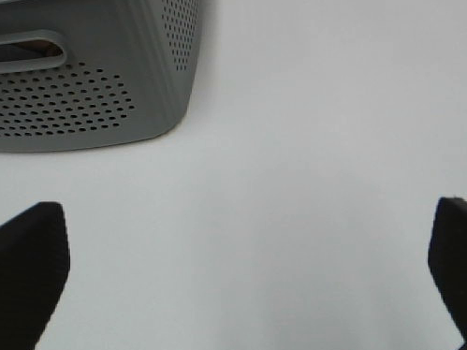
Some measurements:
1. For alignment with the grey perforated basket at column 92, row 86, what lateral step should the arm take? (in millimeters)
That's 126 mm to the left.
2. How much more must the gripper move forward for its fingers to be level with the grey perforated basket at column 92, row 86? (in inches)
10.4 in or so.
